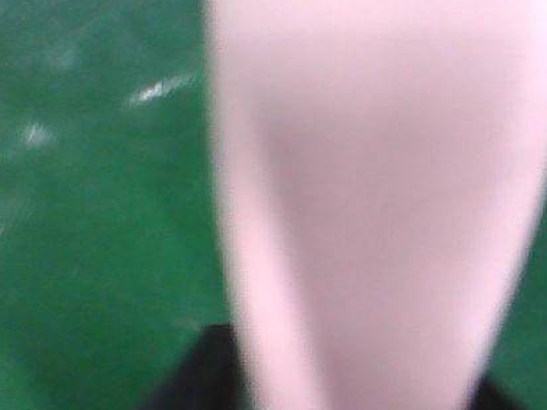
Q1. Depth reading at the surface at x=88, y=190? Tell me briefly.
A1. Close to 132 millimeters.

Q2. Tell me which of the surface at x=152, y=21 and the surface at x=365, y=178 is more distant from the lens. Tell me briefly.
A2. I think the surface at x=152, y=21.

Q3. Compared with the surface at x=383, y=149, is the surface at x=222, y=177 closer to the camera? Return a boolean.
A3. false

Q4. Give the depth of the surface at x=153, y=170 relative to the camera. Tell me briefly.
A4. It's 130 millimeters away.

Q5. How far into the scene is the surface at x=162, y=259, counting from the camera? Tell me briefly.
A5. About 138 millimeters from the camera.

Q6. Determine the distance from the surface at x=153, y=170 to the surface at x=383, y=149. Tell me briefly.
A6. About 60 millimeters, straight-line.

